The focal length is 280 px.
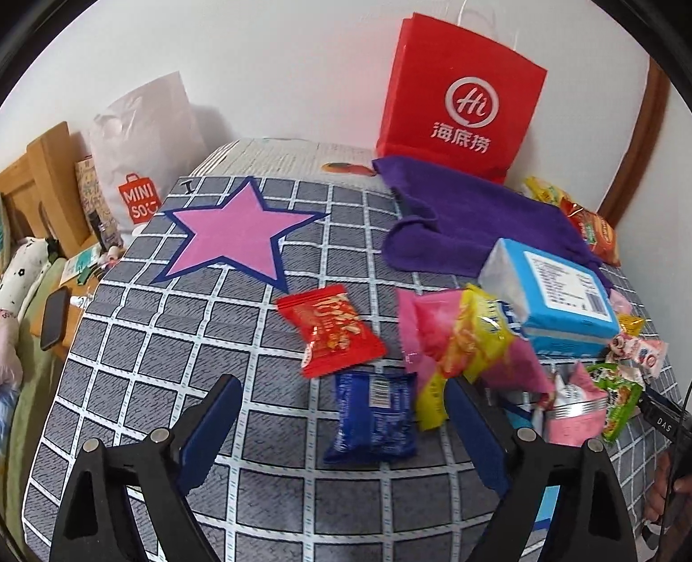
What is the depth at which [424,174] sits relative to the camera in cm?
37.7

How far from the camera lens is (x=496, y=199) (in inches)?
15.25

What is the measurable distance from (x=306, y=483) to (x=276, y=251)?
0.191 m

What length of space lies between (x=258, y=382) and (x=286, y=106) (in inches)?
18.76

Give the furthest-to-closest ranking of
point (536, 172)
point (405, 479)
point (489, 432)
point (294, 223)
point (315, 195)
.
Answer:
point (536, 172) > point (315, 195) > point (294, 223) > point (405, 479) > point (489, 432)

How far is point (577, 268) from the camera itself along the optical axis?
0.218 metres

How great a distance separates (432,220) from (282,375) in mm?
182

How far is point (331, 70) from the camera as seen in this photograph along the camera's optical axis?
382 millimetres

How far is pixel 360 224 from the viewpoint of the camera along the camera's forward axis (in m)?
0.292

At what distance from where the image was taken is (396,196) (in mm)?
337

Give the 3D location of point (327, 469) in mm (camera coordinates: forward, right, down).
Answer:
(126, -10, 104)

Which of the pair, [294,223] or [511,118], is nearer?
[294,223]

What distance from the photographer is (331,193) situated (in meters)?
0.325

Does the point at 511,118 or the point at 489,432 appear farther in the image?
the point at 511,118

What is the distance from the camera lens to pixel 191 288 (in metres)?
0.201

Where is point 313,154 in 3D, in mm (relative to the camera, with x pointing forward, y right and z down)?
(426, -53, -213)

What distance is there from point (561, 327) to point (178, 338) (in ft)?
0.984

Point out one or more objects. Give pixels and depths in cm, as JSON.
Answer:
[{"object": "blue packet", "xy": [373, 424], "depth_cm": 13.7}]
